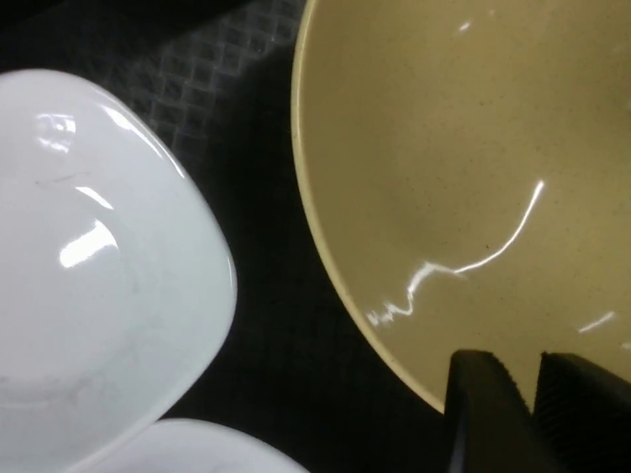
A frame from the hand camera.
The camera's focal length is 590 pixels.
[request] What depth would a depth sensor at the camera report for the surface at (426, 62)?
A. 46.3 centimeters
B. 15.6 centimeters
C. 9.1 centimeters
D. 26.9 centimeters
[reply] D
[request] Is the surface at (242, 90) more distant from the camera than 60 centimeters?
A. Yes
B. No
[reply] B
[request] Q: distance between the surface at (242, 90) and the surface at (183, 374)?
A. 12.3 centimeters
B. 17.9 centimeters
C. 38.2 centimeters
D. 26.2 centimeters
[reply] A
